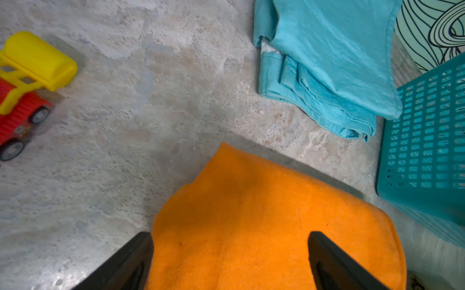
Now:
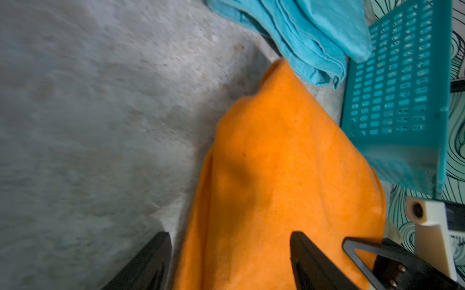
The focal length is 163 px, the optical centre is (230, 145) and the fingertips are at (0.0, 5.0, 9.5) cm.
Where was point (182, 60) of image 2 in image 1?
[240, 128]
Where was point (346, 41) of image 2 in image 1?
[372, 106]
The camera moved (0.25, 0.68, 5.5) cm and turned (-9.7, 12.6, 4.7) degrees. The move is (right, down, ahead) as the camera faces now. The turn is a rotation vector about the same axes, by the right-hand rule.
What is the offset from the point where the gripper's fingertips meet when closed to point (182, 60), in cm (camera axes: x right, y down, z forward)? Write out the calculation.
Same point in image 1: (240, 128)
Lens distortion: small, but non-square pixels can throw off triangulation
Estimated depth ≈ 10.0 cm
Right of the camera ≈ -3.0 cm
Down from the camera ≈ -4.9 cm
From the fingertips = (right, down, depth) - fingertips = (-3.0, -4.9, 10.0) - (0.0, 5.0, 9.5) = (-3.0, -9.9, 0.5) cm
Between the fingers? no
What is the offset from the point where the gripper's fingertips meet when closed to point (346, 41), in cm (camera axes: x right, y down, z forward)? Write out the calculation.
Same point in image 1: (372, 106)
Lens distortion: small, but non-square pixels can throw off triangulation
Estimated depth ≈ 17.0 cm
Right of the camera ≈ 12.1 cm
Down from the camera ≈ -10.2 cm
From the fingertips = (right, down, depth) - fingertips = (12.1, -10.2, 17.0) - (0.0, 5.0, 9.5) = (12.1, -15.2, 7.5) cm
Between the fingers? no
